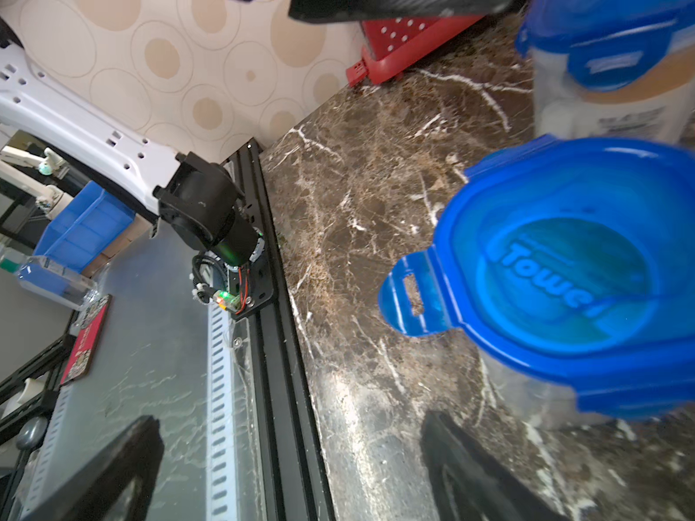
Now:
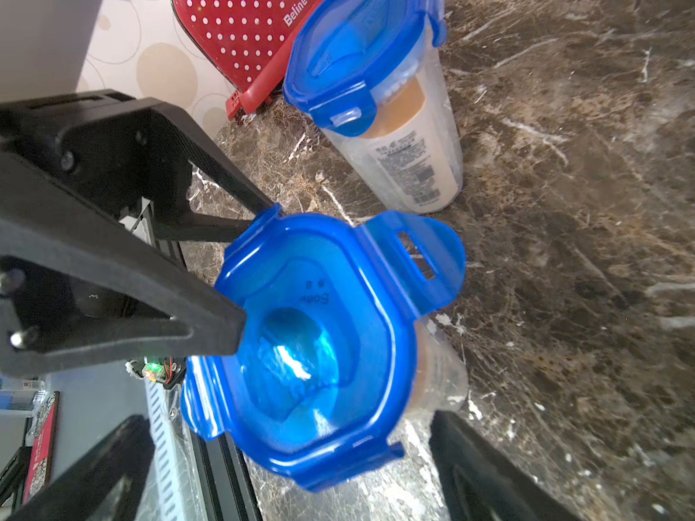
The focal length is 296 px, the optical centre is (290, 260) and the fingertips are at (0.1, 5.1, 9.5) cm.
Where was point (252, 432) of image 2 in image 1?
[496, 330]
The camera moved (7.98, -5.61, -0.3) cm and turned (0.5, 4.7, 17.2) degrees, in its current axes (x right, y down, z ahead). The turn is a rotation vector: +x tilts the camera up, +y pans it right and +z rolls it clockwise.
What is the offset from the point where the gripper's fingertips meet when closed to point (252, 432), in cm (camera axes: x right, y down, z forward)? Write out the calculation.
In image 1: (496, 330)
Lens distortion: small
Corrected for the turn = (496, 330) rotated by (-0.5, -4.7, -17.2) degrees = (473, 272)
Shift in x = 473 − 252 = 221 px
Pixels from centre = 473 − 290 = 183 px
Depth = (focal length × move right − pixels from centre × move ahead) / shift = (296 × 7.98 − 183 × (-0.3)) / 221 = (2362.08 − (-54.9)) / 221 = 2416.98 / 221 = 10.9 cm
Right of the camera ≈ -1.4 cm
Down from the camera ≈ 5.9 cm
Offset = (right, down, depth) − fingertips = (-1.4, 5.9, 10.9) − (0.1, 5.1, 9.5) = (-1.5, 0.8, 1.4) cm
Would the fingertips close on that exact spot? maybe
